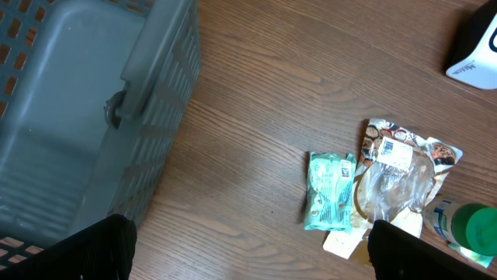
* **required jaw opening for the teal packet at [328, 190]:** 70 mm
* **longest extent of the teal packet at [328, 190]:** 117 mm
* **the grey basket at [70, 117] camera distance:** 374 mm
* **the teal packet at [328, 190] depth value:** 389 mm
